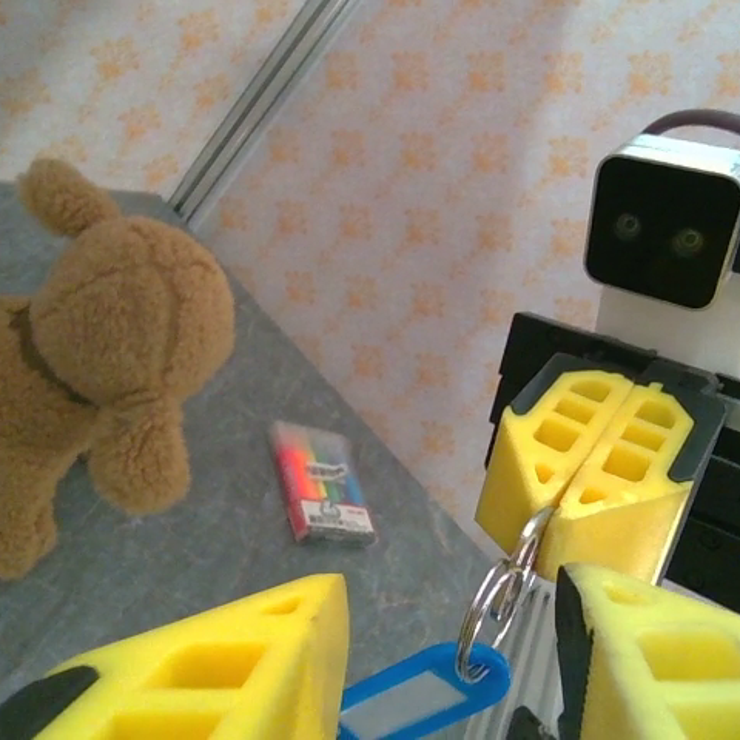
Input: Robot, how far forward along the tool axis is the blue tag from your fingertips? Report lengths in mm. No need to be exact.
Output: 10 millimeters
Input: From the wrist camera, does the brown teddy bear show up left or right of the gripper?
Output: left
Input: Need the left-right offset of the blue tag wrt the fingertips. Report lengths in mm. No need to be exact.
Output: 8 millimeters left
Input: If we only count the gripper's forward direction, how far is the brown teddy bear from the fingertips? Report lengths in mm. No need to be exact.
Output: 229 millimeters
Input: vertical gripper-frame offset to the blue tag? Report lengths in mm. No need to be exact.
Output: 38 millimeters down
